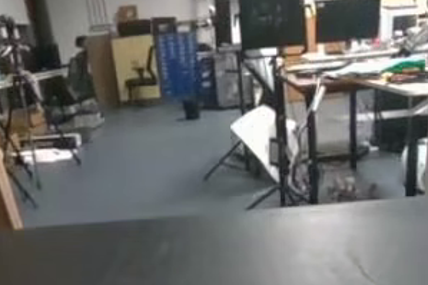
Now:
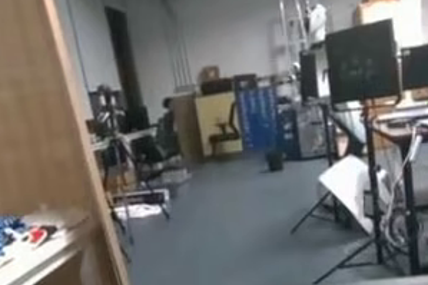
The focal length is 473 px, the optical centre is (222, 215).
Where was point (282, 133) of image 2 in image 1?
[200, 81]
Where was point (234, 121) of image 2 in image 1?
[151, 65]
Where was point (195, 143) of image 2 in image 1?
[111, 87]
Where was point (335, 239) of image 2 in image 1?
[245, 188]
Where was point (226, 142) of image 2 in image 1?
[144, 87]
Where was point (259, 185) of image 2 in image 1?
[175, 133]
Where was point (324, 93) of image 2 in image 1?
[236, 40]
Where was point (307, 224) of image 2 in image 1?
[218, 172]
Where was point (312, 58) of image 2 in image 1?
[227, 2]
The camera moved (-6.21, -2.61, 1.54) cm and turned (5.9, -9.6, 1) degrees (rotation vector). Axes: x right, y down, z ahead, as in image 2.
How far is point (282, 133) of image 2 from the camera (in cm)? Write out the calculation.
In image 1: (200, 81)
Lens distortion: small
Without the rotation = (200, 81) rotated by (-5.9, 9.6, -1) degrees = (277, 131)
Parallax in x = 277 − 282 = -5 px, too small to triangulate
Depth by eye ≈ 658.8 cm
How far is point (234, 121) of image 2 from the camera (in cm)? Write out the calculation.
In image 1: (151, 65)
Lens distortion: small
Without the rotation = (151, 65) rotated by (-5.9, 9.6, -1) degrees = (230, 119)
Parallax in x = 230 − 234 = -4 px, too small to triangulate
Depth by eye ≈ 722.6 cm
